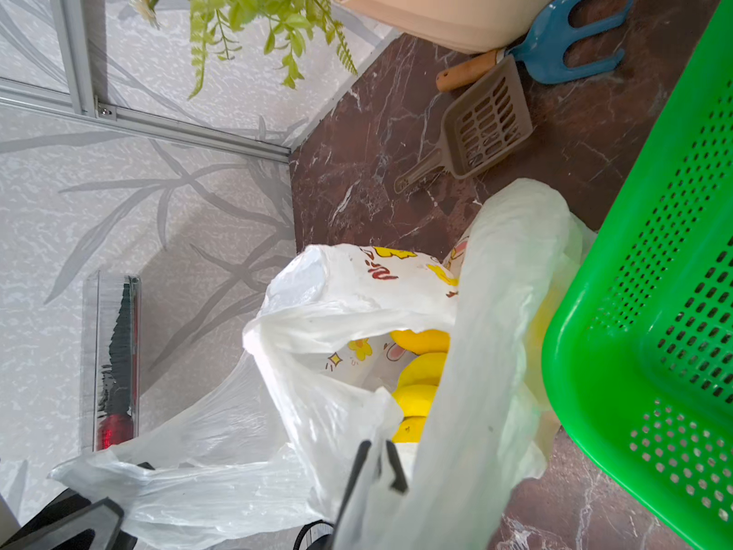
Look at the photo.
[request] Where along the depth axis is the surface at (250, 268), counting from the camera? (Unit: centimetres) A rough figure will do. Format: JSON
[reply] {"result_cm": 76}
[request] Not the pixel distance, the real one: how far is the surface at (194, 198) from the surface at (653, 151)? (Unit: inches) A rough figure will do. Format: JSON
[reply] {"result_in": 30}
